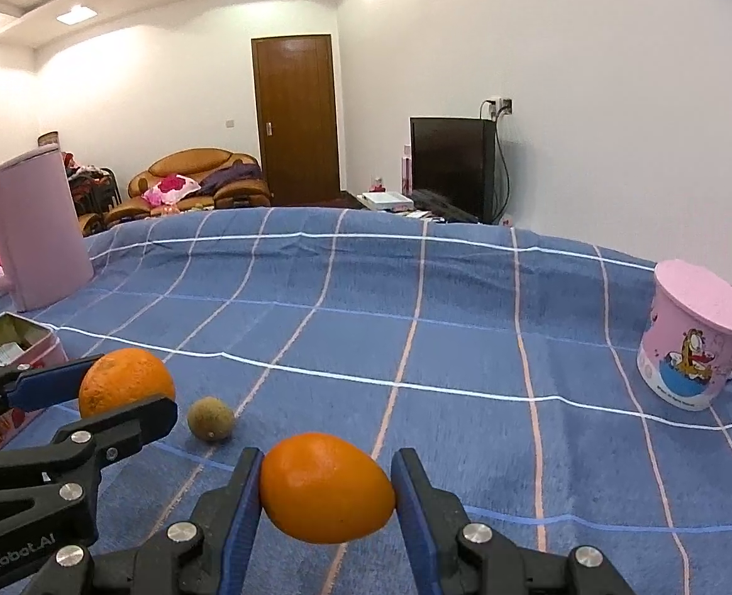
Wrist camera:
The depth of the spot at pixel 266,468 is 10.0 centimetres.
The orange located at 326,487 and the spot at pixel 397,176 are 296.2 centimetres apart.
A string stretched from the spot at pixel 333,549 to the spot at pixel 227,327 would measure 22.1 centimetres.
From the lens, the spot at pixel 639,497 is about 15.2 centimetres away.
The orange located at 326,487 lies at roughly 9.3 centimetres from the camera.
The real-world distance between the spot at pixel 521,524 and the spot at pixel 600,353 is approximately 19.2 centimetres.
